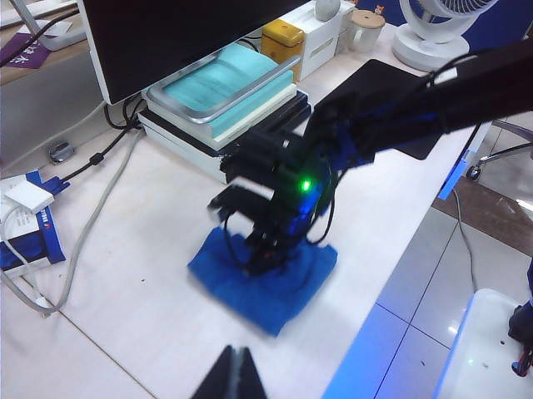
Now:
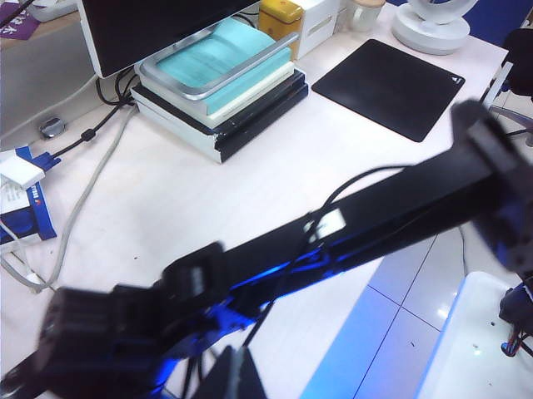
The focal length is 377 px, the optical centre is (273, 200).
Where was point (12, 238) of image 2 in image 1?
[22, 263]
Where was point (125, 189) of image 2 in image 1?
[132, 211]
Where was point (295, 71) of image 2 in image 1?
[297, 92]
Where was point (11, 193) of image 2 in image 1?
[21, 217]
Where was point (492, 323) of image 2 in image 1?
[502, 342]
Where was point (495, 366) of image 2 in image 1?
[506, 385]
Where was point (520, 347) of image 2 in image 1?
[530, 366]
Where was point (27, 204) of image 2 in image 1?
[37, 228]
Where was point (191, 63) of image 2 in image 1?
[197, 88]
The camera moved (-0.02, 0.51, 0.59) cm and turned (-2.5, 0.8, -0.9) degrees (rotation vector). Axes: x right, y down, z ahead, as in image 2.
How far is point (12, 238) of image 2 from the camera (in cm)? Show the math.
Same point in image 1: (22, 263)
Lens distortion: small
Without the rotation = (22, 263) rotated by (2.5, -0.8, 0.9) degrees = (15, 243)
Shift in y = 243 - 238 = 5 px, too small to triangulate
Depth by eye ~ 52.3 cm
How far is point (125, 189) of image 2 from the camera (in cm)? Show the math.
Same point in image 1: (132, 211)
Lens distortion: small
Without the rotation = (132, 211) rotated by (2.5, -0.8, 0.9) degrees = (126, 192)
Shift in y = 192 - 189 = 3 px, too small to triangulate
Depth by eye ~ 62.3 cm
